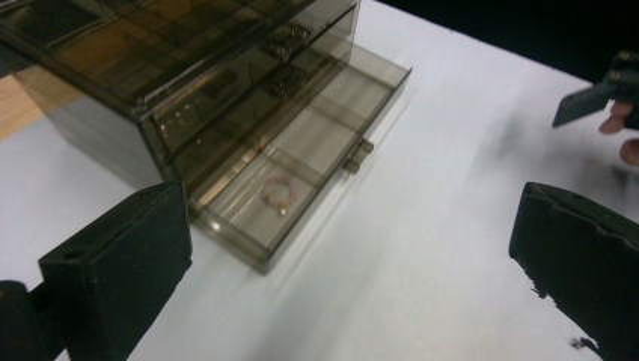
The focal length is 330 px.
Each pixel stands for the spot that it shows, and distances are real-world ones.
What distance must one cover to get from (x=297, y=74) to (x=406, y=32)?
0.205m

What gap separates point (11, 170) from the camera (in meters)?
0.239

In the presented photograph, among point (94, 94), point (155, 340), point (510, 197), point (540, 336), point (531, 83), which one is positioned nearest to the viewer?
point (94, 94)

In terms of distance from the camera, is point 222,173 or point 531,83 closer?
point 222,173

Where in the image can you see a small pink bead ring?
[275,193]

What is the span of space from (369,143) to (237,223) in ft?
0.394

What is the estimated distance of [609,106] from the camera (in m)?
0.339

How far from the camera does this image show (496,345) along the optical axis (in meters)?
0.207

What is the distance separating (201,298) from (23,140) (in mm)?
197

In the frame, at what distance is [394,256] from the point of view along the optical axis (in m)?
0.233

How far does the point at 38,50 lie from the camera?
165 millimetres

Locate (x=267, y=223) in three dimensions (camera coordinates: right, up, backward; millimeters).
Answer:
(-38, -31, -237)

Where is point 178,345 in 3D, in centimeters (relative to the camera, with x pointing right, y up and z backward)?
(-8.2, -9.6, -18.9)

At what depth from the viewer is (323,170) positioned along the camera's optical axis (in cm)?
26.7

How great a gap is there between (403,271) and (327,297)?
56 mm

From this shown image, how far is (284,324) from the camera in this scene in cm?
20.2

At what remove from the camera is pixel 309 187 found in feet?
0.844

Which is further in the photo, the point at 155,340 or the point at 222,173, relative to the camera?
the point at 222,173
